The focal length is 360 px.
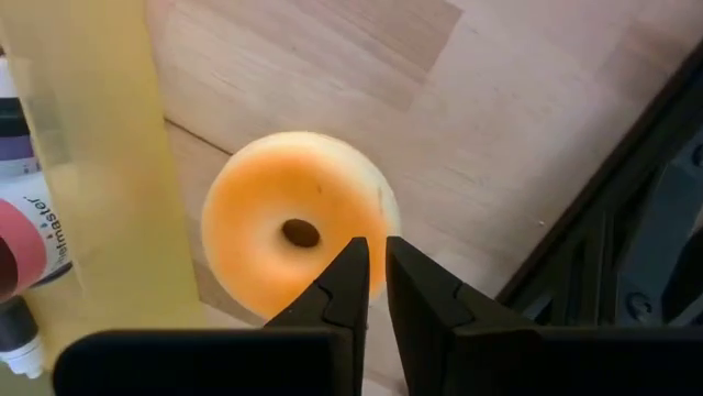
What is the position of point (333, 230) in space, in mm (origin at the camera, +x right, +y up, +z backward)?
(-6, -13, -141)

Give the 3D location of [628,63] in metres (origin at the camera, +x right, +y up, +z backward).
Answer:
(0.106, 0.051, -0.134)

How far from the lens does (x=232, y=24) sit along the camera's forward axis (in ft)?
0.461

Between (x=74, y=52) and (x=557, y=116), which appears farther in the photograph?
(x=557, y=116)

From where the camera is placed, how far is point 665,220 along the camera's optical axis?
0.118 metres

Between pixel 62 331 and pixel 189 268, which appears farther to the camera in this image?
pixel 62 331

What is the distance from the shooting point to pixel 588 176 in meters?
0.149

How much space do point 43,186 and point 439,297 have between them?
0.436ft

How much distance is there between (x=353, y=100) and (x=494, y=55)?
0.057m

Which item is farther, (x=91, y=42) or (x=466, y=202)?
(x=466, y=202)

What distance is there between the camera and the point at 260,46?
0.142 metres

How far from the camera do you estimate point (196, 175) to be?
163 mm

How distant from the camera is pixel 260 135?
15.5cm

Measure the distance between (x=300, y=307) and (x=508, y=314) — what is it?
1.44 inches

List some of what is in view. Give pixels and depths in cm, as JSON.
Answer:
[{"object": "orange donut", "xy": [287, 224], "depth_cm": 15.0}]

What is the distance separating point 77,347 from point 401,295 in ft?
0.209

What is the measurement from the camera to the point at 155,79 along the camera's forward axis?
0.149 meters

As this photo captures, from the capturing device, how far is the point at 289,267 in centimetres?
15.0
